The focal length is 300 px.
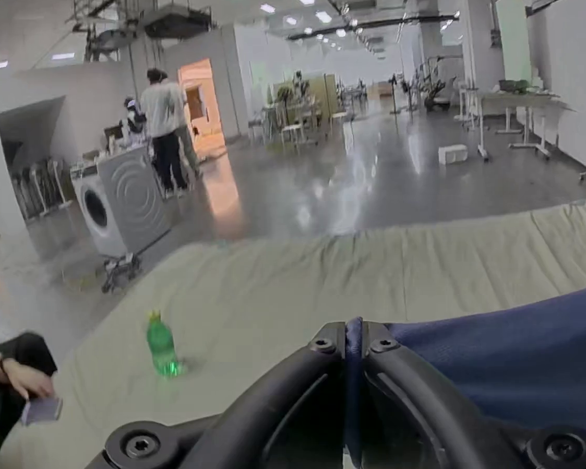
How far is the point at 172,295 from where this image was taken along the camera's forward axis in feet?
2.97

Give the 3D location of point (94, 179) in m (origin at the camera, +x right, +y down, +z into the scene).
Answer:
(-1.639, -0.376, 2.094)

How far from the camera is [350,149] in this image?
4407 millimetres

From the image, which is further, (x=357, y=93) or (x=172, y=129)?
(x=357, y=93)

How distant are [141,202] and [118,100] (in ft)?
18.87

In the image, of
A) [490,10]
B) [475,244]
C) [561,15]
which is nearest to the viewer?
[475,244]

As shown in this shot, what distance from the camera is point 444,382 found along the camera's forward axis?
2.58 inches

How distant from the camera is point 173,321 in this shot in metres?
0.79

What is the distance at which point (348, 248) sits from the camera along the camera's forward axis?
93.8 centimetres

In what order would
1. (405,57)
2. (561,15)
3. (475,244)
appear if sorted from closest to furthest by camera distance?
(475,244), (561,15), (405,57)

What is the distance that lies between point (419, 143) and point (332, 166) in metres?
1.43

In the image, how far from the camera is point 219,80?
649.7 cm

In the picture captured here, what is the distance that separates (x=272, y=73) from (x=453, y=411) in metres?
8.18

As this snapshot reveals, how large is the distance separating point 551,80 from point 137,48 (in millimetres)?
8431

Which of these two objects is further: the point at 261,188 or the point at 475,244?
the point at 261,188

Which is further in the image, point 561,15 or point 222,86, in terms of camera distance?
point 222,86

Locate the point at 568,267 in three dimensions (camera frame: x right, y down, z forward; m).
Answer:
(0.692, 0.113, 0.534)

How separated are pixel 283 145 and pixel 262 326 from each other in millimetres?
5054

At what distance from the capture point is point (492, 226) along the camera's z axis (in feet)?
2.65

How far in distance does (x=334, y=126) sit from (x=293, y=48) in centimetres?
262.7

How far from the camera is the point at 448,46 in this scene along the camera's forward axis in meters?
5.39

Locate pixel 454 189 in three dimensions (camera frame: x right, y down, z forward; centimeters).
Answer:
(138.9, -37.3, 228.9)

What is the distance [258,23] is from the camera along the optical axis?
6467 millimetres
